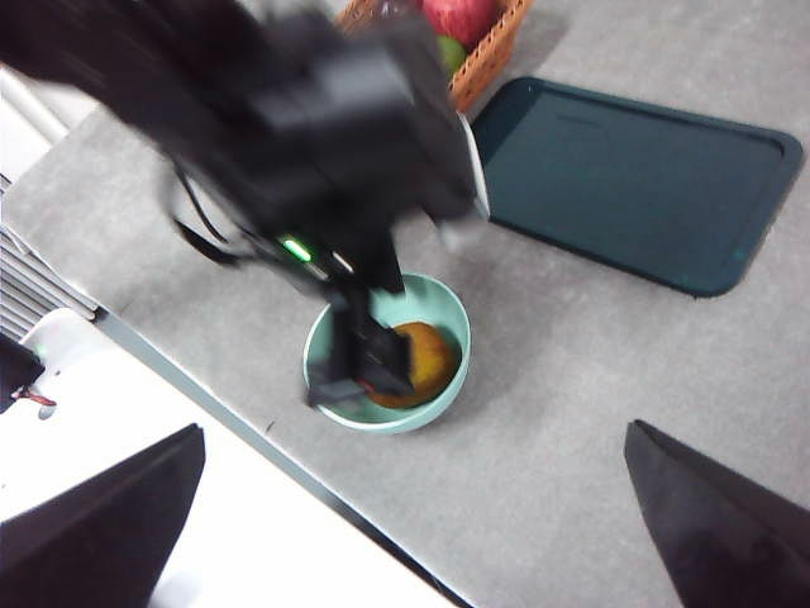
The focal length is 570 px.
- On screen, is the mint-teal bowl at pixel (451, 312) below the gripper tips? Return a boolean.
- False.
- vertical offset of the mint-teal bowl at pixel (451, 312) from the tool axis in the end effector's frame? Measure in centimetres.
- The up/down offset of the mint-teal bowl at pixel (451, 312) from the tool axis, in gripper coordinates, is 8.1 centimeters down.
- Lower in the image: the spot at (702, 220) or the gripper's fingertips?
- The gripper's fingertips are lower in the image.
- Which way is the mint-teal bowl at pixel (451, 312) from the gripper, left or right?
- For the mint-teal bowl at pixel (451, 312), it's right.
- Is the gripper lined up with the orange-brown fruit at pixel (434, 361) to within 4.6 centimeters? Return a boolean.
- False
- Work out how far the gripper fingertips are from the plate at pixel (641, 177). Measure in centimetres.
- Around 40.9 centimeters to the plate at pixel (641, 177).
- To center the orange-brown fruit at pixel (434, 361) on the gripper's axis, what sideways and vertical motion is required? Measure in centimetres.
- It's 1.3 centimeters to the right and 10.7 centimeters down in the gripper's frame.
